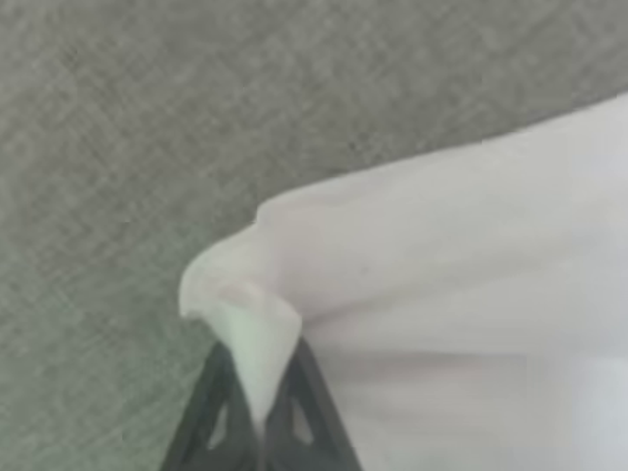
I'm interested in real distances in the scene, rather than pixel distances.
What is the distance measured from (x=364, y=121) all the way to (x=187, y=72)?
2.6 cm

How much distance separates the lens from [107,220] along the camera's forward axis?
10.2 cm

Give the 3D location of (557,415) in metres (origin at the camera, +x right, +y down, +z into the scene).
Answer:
(0.037, 0.027, 0.103)

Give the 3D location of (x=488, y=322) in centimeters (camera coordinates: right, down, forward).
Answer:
(2.6, 1.3, 10.2)

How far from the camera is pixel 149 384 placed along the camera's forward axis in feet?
0.343

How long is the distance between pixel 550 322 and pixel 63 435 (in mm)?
77

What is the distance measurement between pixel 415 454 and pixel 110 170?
0.206 ft

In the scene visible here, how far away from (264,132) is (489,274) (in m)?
0.038

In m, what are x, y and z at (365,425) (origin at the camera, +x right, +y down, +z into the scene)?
(0.008, 0.029, 0.103)

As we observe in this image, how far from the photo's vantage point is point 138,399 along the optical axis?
10.5cm

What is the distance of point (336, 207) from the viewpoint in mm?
100

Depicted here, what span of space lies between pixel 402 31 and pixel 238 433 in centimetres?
5.9

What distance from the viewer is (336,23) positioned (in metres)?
0.099

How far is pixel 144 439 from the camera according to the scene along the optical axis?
106 mm

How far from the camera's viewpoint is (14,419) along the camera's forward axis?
0.106 metres

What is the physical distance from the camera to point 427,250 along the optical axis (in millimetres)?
99

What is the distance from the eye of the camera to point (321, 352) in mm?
101

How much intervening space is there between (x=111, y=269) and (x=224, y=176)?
0.022 meters
